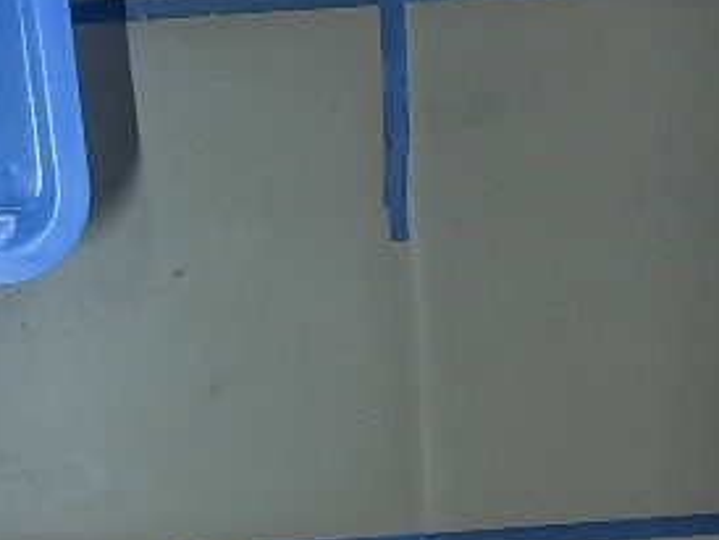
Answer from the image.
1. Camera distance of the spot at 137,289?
about 511 millimeters
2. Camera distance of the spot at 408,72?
about 484 millimeters
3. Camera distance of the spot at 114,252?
about 507 millimeters
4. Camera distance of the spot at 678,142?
about 493 millimeters
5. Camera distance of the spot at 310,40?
about 481 millimeters
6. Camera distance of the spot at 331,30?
about 480 millimeters
